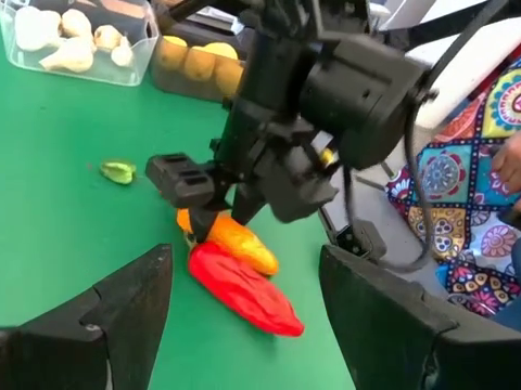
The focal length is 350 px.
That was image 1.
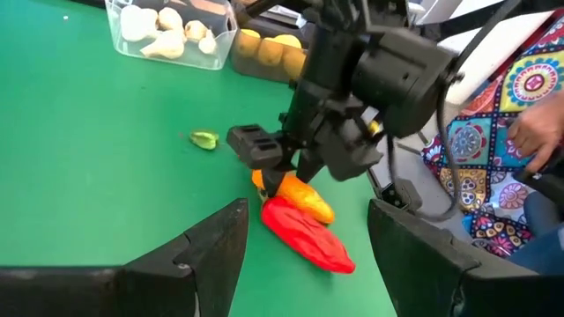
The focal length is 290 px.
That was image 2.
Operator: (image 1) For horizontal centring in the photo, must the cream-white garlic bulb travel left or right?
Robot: right
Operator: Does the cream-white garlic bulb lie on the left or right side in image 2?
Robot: left
